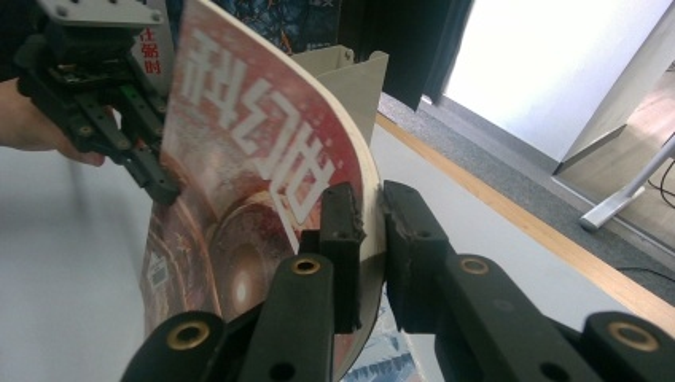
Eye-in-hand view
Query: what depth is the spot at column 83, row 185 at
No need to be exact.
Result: 16 inches
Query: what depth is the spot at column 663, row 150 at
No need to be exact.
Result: 56 inches
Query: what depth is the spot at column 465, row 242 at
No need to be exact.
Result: 16 inches
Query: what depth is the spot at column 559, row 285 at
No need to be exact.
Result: 15 inches
